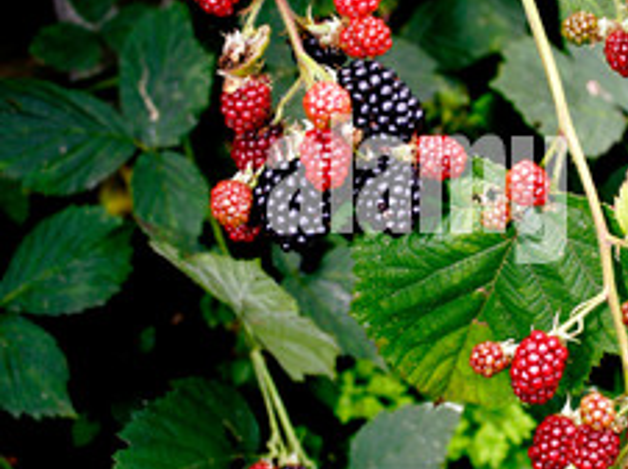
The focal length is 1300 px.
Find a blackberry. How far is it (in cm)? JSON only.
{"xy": [290, 206], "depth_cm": 31.1}
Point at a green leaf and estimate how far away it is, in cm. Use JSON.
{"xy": [479, 298], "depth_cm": 33.2}
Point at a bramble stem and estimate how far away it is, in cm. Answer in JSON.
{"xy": [557, 101], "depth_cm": 30.4}
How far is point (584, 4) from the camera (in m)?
0.36
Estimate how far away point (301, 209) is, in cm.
31.2
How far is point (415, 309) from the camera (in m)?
0.33
